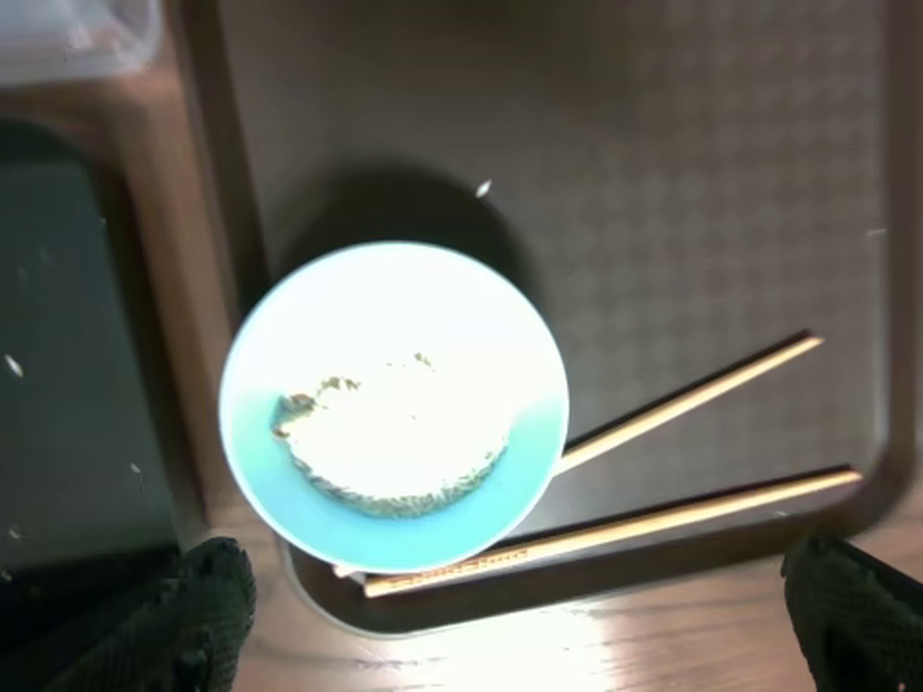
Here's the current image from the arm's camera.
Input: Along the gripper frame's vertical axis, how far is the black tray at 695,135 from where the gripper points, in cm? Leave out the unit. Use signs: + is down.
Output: -3.6
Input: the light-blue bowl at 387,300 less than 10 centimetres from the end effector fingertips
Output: no
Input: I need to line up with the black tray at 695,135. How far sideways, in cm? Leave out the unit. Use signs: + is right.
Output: +7.7
